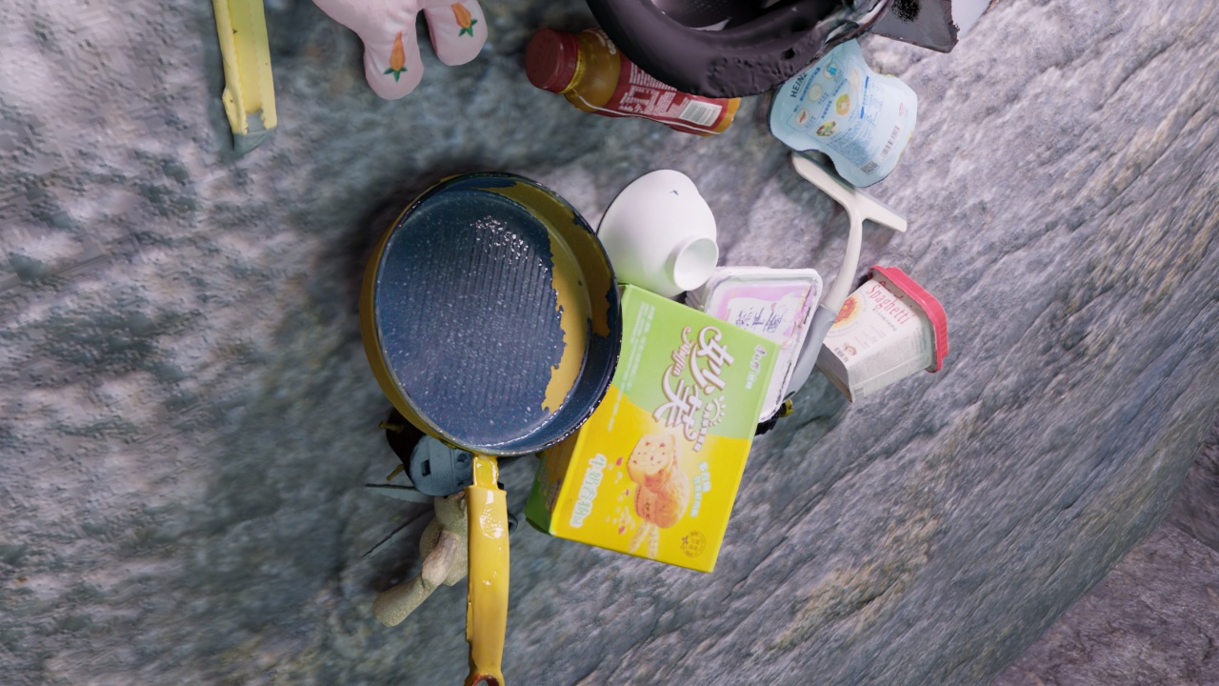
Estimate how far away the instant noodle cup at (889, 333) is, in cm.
99.4
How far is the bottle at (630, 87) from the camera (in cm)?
63.9
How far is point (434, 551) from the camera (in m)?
0.718
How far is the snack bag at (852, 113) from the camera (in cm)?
81.6
